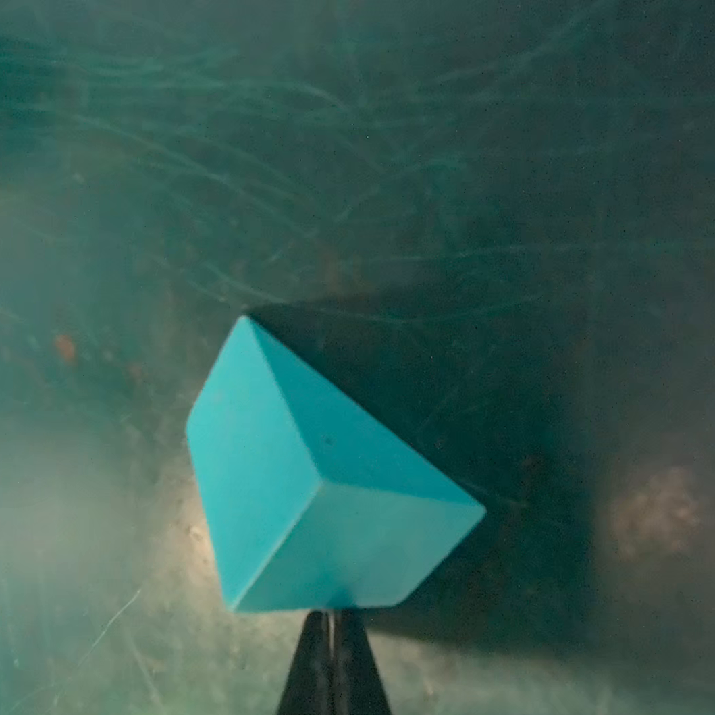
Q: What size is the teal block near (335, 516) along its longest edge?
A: Roughly 54 millimeters
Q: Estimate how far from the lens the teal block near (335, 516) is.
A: Roughly 66 millimeters
